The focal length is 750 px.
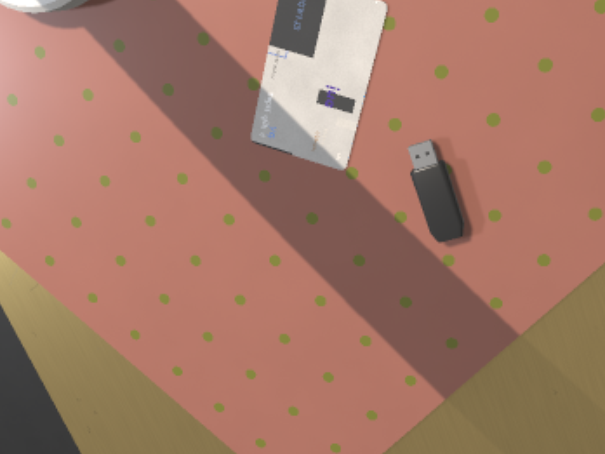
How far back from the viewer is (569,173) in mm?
364

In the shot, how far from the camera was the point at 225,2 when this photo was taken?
1.271ft

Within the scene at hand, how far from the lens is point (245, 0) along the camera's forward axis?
0.384m

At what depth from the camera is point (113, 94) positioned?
0.420 meters

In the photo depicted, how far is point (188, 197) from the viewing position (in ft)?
1.400

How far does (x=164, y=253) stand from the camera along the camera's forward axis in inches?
17.41

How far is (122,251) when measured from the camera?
0.450 meters

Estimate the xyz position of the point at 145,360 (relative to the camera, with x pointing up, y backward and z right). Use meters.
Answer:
(-0.084, -0.470, -0.098)

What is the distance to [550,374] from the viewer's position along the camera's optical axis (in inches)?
15.72

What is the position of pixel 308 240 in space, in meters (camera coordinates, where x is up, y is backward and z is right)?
(-0.008, -0.414, 0.003)
